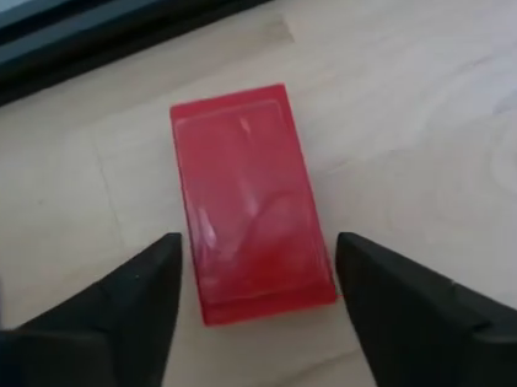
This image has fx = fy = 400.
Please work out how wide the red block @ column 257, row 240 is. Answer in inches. 1.3
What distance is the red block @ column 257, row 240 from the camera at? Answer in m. 0.102
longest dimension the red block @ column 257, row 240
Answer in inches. 2.4
